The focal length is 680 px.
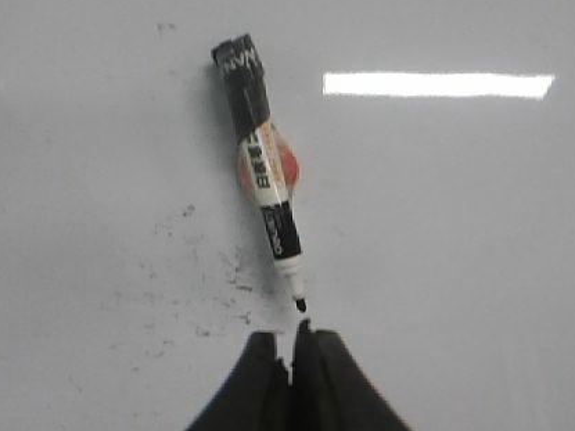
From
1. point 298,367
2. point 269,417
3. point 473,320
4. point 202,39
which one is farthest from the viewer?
point 473,320

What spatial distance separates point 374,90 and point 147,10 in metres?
0.12

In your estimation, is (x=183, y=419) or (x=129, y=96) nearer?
(x=129, y=96)

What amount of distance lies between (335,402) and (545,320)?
29.7cm

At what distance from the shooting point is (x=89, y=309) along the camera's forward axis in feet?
1.17

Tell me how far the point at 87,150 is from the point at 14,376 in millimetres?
127

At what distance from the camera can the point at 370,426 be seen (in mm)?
87

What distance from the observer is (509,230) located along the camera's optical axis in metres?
0.35

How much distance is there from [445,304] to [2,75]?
25.1cm

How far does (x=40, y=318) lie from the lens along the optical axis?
357 millimetres

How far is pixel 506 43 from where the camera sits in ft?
1.10

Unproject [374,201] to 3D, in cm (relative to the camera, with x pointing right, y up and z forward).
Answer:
(4.5, 0.7, 34.9)

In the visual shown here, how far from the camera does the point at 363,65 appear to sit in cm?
33.6

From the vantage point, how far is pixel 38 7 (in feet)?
1.08

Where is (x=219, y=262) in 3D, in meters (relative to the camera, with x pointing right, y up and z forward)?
(-0.035, -0.025, 0.353)

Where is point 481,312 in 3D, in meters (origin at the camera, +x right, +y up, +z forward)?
(0.103, -0.051, 0.359)

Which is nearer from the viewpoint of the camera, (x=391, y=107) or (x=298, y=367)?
(x=298, y=367)

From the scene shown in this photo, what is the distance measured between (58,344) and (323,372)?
28.7 cm

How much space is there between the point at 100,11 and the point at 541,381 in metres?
0.30

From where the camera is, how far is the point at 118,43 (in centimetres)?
33.4

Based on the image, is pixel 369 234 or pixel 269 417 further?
pixel 369 234

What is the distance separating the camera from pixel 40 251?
0.35m

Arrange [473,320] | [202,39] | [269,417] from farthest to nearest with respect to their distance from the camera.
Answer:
[473,320], [202,39], [269,417]
